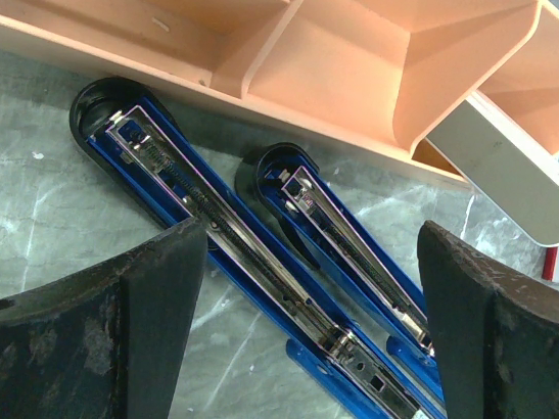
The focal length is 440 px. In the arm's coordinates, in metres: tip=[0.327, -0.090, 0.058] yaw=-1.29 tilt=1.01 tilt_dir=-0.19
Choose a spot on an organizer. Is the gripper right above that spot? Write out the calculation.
Organizer: pixel (327, 33)
Going straight down, the gripper lands at: (266, 218)
Error right in the image ≈ 0.023 m
Error up in the image ≈ 0.075 m
Image right, in the arm's axes = (cos(yaw), sin(yaw)) = (cos(-1.29), sin(-1.29)) = (0.277, -0.961)
Image up, in the arm's axes = (-sin(yaw), cos(yaw)) = (0.961, 0.277)
Move = error right × image right + error up × image up = 0.023 × (0.277, -0.961) + 0.075 × (0.961, 0.277) = (0.078, -0.001) m
Goal = tip + move = (0.327, -0.090) + (0.078, -0.001) = (0.405, -0.091) m
Distance to move = √(0.078² + (-0.001)²) = 0.078 m
Lined up (within 0.02 m)? 0.078 ≥ 0.02, so no
